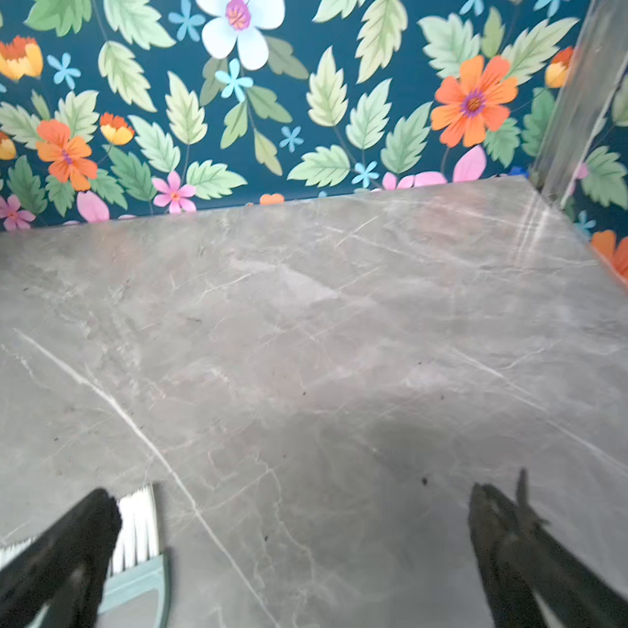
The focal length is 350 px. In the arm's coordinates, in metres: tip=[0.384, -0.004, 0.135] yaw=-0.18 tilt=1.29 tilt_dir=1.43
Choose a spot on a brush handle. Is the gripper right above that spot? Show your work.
Brush handle: pixel (147, 576)
Where the gripper would land: (318, 599)
Error right in the image ≈ -0.093 m
Error up in the image ≈ 0.013 m
Image right, in the arm's axes = (cos(yaw), sin(yaw)) = (cos(-0.18), sin(-0.18)) = (0.984, -0.179)
Image up, in the arm's axes = (-sin(yaw), cos(yaw)) = (0.179, 0.984)
Move = error right × image right + error up × image up = -0.093 × (0.984, -0.179) + 0.013 × (0.179, 0.984) = (-0.089, 0.029) m
New position = tip + move = (0.384, -0.004) + (-0.089, 0.029) = (0.295, 0.025) m
Length of the move = √((-0.089)² + 0.029²) = 0.094 m
Lined up (within 0.02 m)? 0.094 ≥ 0.02, so no
